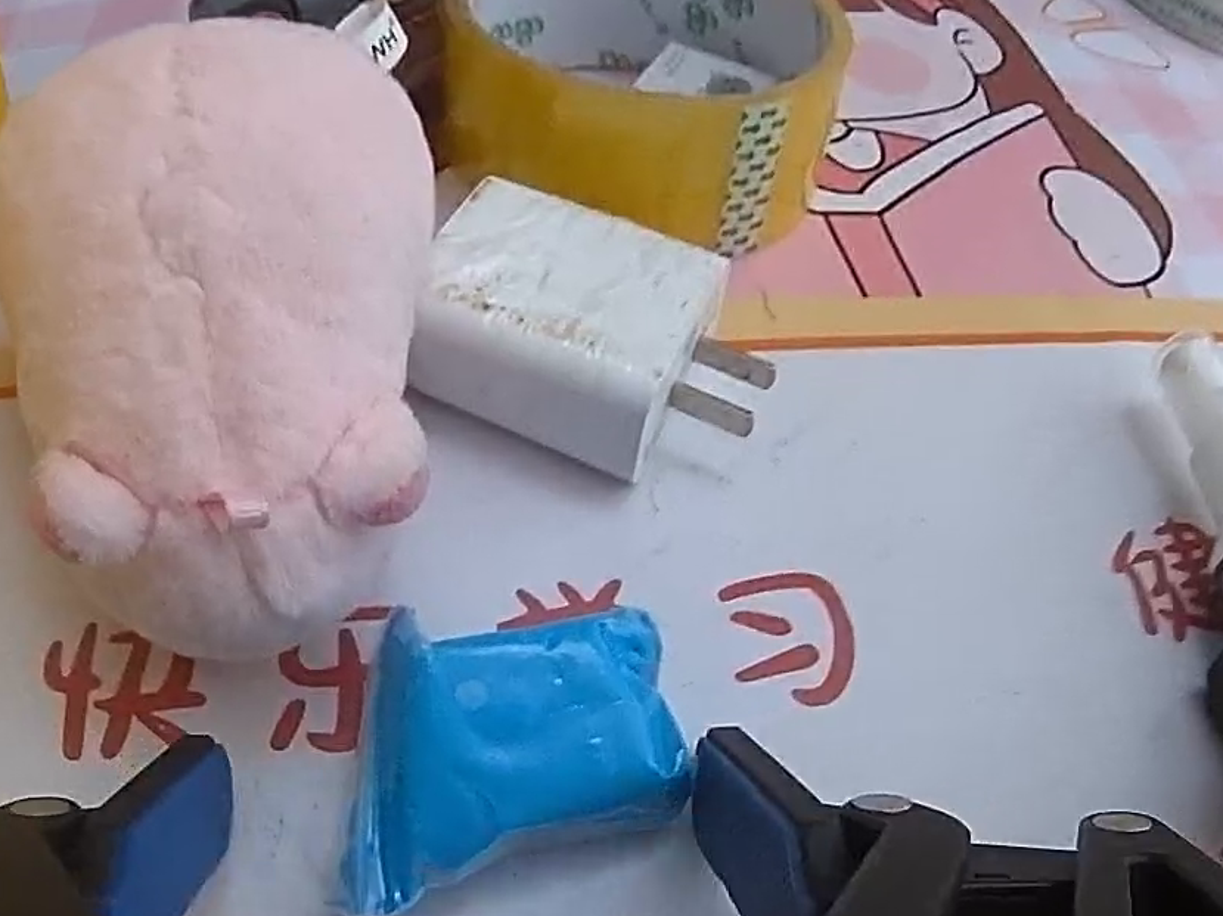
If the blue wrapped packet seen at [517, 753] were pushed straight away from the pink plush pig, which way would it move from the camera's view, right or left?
right
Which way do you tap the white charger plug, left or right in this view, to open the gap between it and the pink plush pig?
right
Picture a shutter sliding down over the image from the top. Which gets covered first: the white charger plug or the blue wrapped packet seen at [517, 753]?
the white charger plug
